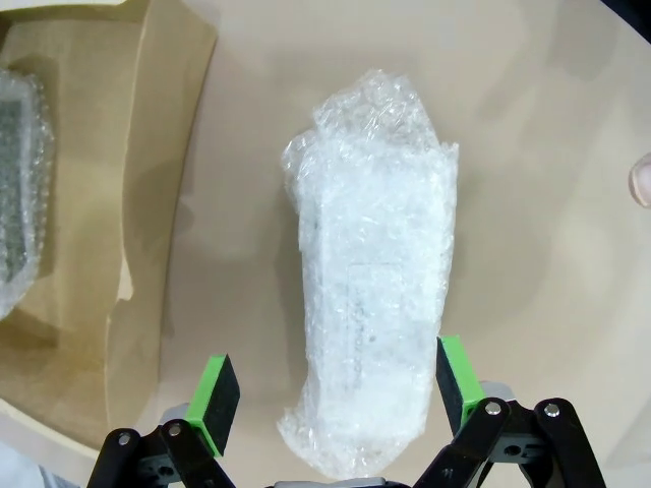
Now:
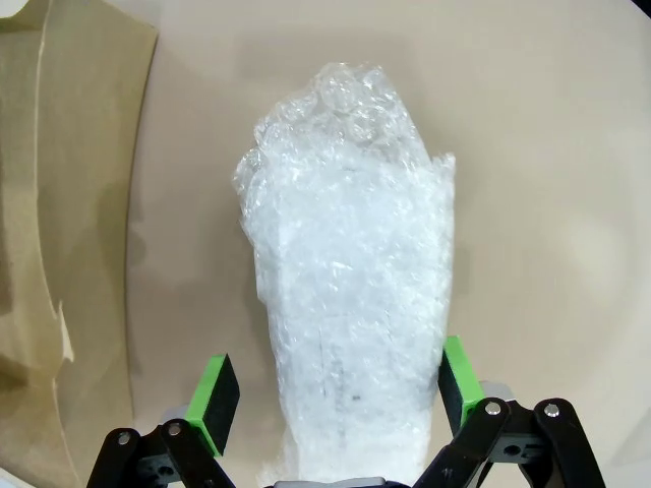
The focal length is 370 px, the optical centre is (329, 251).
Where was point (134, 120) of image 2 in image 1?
[193, 107]
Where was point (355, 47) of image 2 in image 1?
[385, 59]
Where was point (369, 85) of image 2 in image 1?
[398, 87]
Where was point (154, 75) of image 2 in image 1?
[212, 70]
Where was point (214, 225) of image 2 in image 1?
[255, 202]
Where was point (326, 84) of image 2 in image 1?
[367, 84]
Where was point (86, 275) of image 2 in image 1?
[145, 232]
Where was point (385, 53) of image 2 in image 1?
[410, 66]
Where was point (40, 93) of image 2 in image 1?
[136, 70]
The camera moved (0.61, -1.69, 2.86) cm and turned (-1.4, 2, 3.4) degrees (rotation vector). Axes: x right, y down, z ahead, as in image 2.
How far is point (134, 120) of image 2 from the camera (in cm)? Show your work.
In image 1: (193, 107)
Lens distortion: too large to triangulate
Depth by eye ≈ 14.9 cm
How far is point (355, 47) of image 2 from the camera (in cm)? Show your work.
In image 1: (385, 59)
Lens distortion: too large to triangulate
Depth by eye ≈ 15.3 cm
